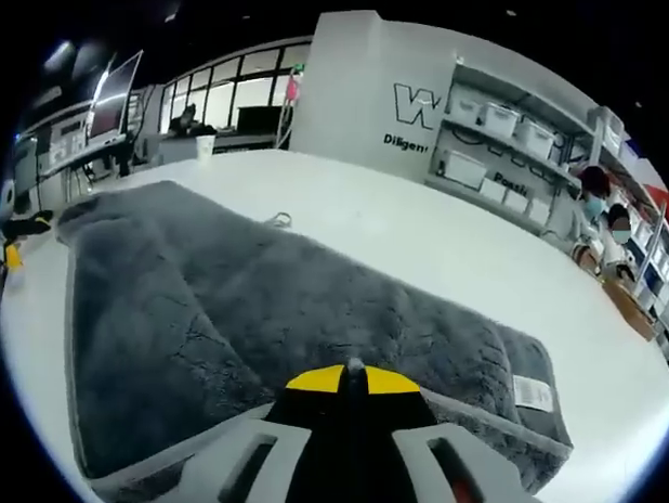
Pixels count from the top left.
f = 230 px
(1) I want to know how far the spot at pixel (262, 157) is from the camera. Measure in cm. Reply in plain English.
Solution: The estimated depth of the spot at pixel (262, 157) from the camera is 80.5cm.
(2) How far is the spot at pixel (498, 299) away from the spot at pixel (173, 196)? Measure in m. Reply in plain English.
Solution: A string stretched from the spot at pixel (498, 299) to the spot at pixel (173, 196) would measure 0.524m.
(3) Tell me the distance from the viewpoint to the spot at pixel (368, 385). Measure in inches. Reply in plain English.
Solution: The estimated depth of the spot at pixel (368, 385) from the camera is 3.3in.
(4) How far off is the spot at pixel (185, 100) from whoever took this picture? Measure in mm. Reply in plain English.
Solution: The estimated depth of the spot at pixel (185, 100) from the camera is 3901mm.
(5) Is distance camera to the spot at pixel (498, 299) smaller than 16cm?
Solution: No.
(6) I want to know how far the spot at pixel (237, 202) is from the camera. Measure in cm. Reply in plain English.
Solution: In this image, the depth of the spot at pixel (237, 202) is roughly 35.3cm.
